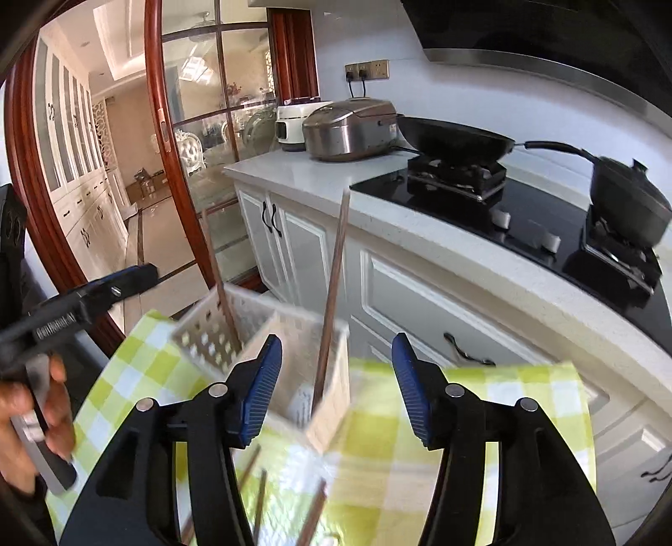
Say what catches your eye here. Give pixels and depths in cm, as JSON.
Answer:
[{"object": "basket", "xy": [294, 336], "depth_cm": 23.4}, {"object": "yellow-green checked cloth", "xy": [519, 381], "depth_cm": 26.9}]

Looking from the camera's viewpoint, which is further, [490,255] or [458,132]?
[458,132]

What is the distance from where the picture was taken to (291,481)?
212mm

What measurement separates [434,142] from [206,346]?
1.866ft

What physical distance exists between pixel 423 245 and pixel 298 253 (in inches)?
21.28

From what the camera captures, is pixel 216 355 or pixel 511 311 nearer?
pixel 216 355

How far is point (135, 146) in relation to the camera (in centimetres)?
347.9

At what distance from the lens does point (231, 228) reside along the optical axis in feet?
4.562

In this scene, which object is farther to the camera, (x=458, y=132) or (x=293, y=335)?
(x=458, y=132)

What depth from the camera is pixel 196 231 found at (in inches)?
46.50

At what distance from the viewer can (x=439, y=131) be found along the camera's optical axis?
0.444m

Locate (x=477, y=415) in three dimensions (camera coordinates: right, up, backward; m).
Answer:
(0.042, -0.041, -0.062)

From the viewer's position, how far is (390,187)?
562mm

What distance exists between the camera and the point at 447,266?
0.382m

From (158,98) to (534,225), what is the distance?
4.602 feet

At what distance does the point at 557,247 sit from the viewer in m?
0.334

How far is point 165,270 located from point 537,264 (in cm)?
243.1

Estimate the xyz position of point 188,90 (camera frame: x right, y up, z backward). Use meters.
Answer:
(-0.713, 0.899, -0.834)
